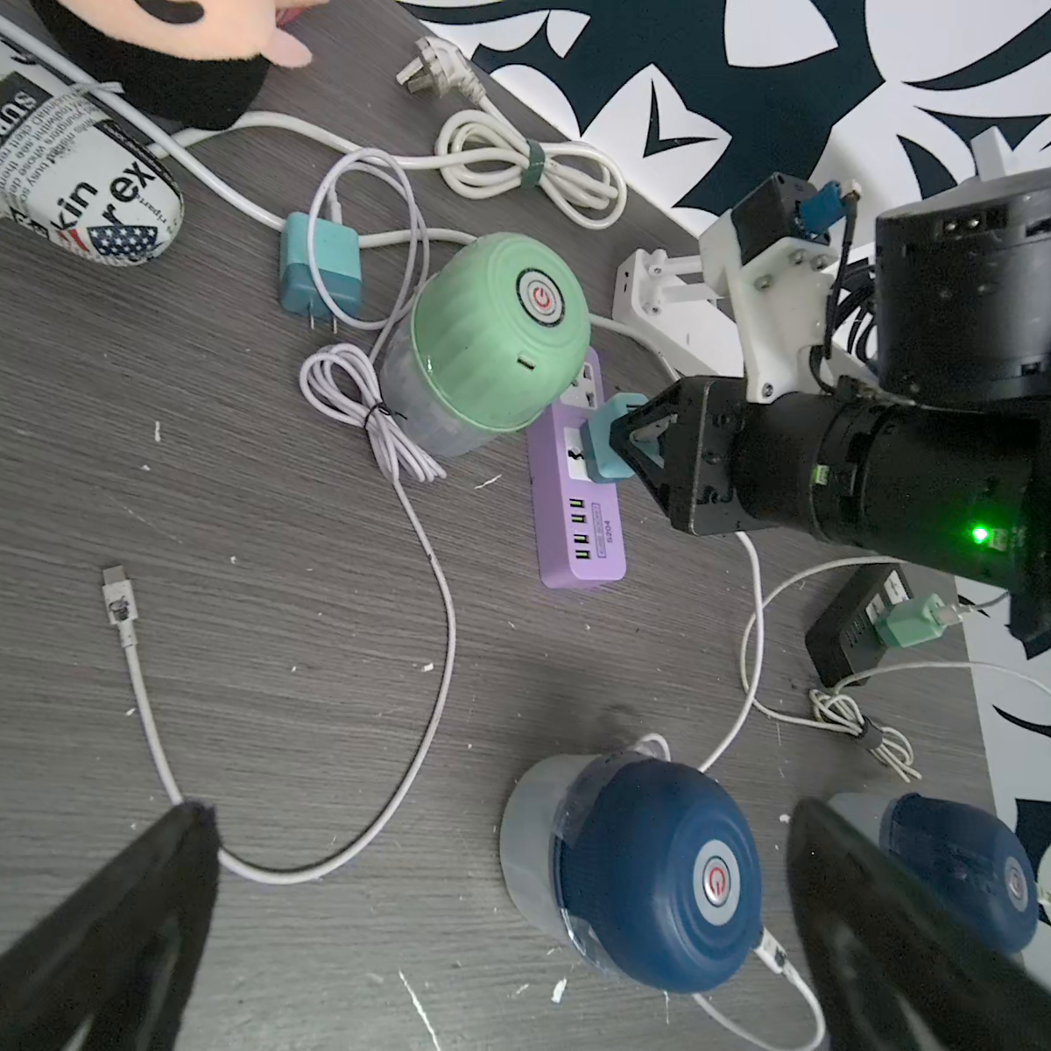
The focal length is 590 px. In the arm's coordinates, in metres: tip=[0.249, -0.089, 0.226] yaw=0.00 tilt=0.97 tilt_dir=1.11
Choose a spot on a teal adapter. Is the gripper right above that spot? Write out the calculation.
Teal adapter: pixel (335, 238)
Where the gripper would land: (230, 782)
Offset right in the image ≈ 0.011 m
Offset up in the image ≈ 0.266 m
Image right, in the arm's axes = (cos(yaw), sin(yaw)) = (cos(0.00), sin(0.00)) = (1.000, 0.000)
Image up, in the arm's axes = (-sin(yaw), cos(yaw)) = (0.000, 1.000)
Move = offset right × image right + offset up × image up = 0.011 × (1.000, 0.000) + 0.266 × (0.000, 1.000) = (0.011, 0.266) m
Target = tip + move = (0.249, -0.089) + (0.011, 0.266) = (0.260, 0.177) m
Distance to move = √(0.011² + 0.266²) = 0.266 m
Lined up (within 0.02 m)? 0.266 ≥ 0.02, so no
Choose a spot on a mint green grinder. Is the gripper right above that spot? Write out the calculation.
Mint green grinder: pixel (492, 337)
Where the gripper would land: (230, 782)
Offset right in the image ≈ 0.067 m
Offset up in the image ≈ 0.177 m
Image right, in the arm's axes = (cos(yaw), sin(yaw)) = (cos(0.00), sin(0.00)) = (1.000, 0.000)
Image up, in the arm's axes = (-sin(yaw), cos(yaw)) = (0.000, 1.000)
Move = offset right × image right + offset up × image up = 0.067 × (1.000, 0.000) + 0.177 × (0.000, 1.000) = (0.067, 0.177) m
Target = tip + move = (0.249, -0.089) + (0.067, 0.177) = (0.316, 0.088) m
Distance to move = √(0.067² + 0.177²) = 0.189 m
Lined up (within 0.02 m)? 0.189 ≥ 0.02, so no
